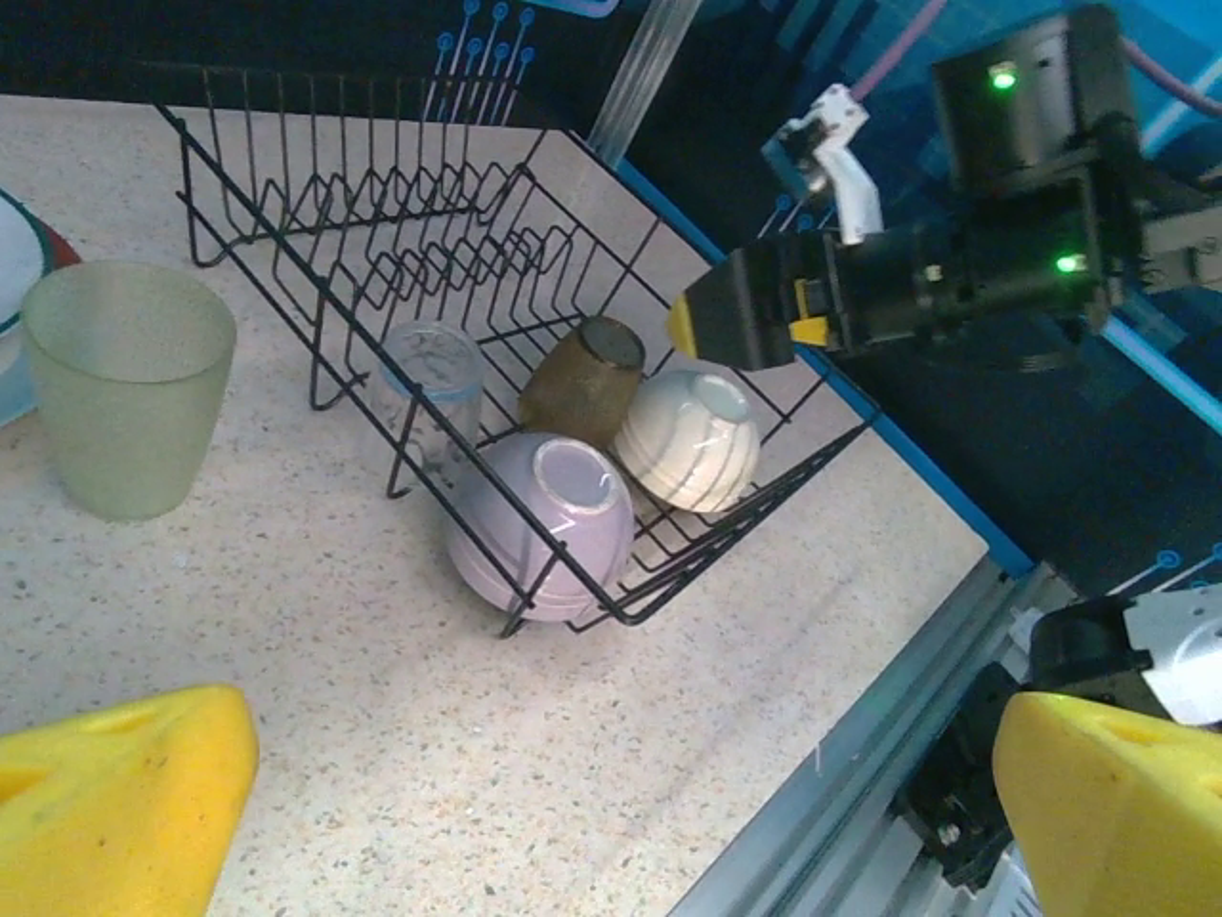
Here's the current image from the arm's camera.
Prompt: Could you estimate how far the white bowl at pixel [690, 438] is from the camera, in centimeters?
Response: 51.1 cm.

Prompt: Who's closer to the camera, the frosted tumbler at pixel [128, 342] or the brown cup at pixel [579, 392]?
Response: The frosted tumbler.

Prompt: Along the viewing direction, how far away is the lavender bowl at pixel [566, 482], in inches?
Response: 16.0 in.

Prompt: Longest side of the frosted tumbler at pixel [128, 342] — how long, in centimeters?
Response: 12.6 cm.

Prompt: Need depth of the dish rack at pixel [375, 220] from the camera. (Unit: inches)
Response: 23.9 in.

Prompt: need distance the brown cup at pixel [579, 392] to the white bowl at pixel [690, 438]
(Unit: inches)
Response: 3.3 in.

